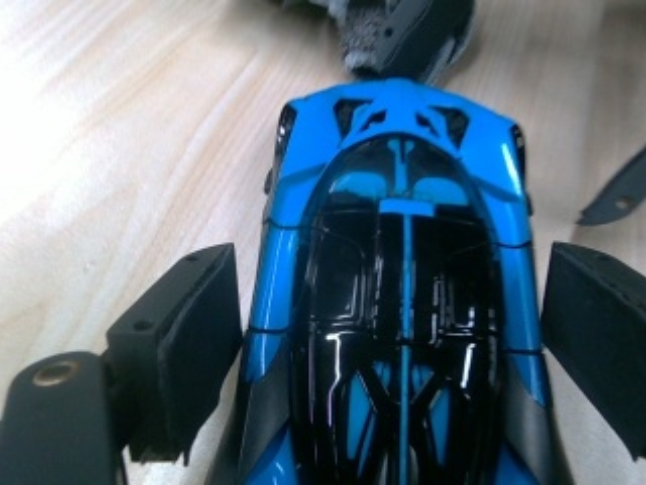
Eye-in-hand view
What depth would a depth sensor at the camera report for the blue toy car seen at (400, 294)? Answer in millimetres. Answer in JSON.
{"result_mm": 78}
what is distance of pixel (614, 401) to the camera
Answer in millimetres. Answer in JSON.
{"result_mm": 68}
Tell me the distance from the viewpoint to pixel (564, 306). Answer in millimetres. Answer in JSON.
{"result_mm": 80}
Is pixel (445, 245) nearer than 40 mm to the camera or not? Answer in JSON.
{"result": false}
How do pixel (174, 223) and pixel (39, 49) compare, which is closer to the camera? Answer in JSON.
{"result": "pixel (174, 223)"}
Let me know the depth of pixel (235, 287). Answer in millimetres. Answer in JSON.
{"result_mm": 92}
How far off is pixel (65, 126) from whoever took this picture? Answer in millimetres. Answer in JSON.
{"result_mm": 150}
